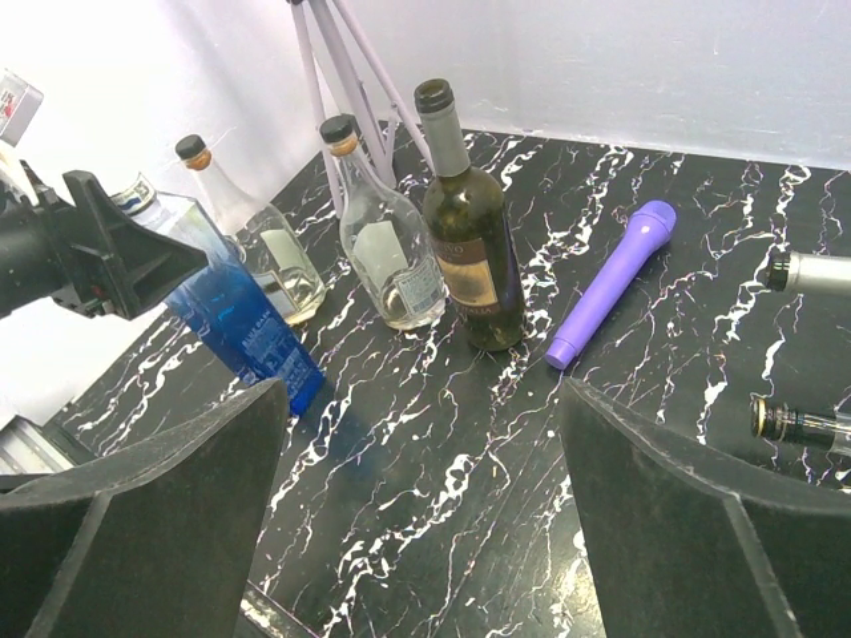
(1) In pixel coordinates where y counts downward from the top row, which of the black cap at (432, 96) or the wine bottle at (466, 200) has the larger y value?
Solution: The wine bottle.
(2) Scanning this photo from bottom to top, which do you reach first, the wine bottle at (466, 200) or the black cap at (432, 96)?
Solution: The wine bottle.
